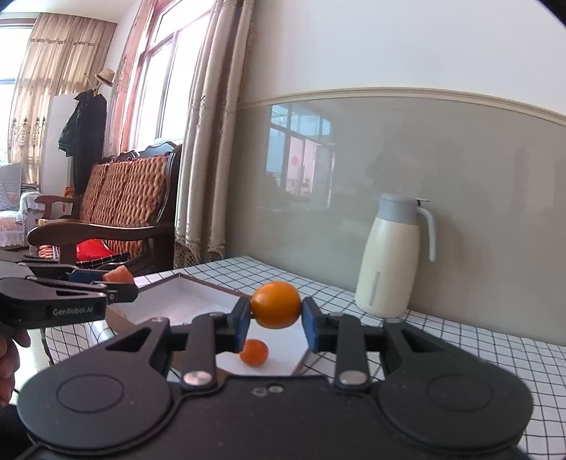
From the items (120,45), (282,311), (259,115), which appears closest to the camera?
(282,311)

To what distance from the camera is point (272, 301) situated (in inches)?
5.42

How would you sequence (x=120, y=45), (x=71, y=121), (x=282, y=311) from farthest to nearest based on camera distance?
(x=120, y=45), (x=71, y=121), (x=282, y=311)

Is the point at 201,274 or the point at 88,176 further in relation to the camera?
the point at 88,176

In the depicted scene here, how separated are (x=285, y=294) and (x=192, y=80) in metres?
1.053

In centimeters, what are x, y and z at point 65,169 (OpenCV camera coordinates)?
(-240.5, -81.4, 220.4)

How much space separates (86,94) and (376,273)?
2820mm

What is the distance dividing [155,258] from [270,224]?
486 millimetres

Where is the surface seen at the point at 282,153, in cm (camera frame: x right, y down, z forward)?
(1.9, -27.7, 81.0)

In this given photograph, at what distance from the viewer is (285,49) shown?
77.0cm

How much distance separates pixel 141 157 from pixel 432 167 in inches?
53.91

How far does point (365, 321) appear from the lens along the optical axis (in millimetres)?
532

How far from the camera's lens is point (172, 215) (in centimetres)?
98.7

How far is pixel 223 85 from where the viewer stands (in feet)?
2.695

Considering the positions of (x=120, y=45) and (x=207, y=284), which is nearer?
(x=207, y=284)

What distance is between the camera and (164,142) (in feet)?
3.780

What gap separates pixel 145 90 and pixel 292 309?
2281mm

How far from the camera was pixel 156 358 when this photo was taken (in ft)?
0.223

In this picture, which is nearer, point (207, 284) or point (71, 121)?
point (207, 284)

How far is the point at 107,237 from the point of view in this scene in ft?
2.490

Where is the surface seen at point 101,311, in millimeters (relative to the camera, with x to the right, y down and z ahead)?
(-125, 51, 154)

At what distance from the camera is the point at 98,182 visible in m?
1.644

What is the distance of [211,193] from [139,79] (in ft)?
5.675
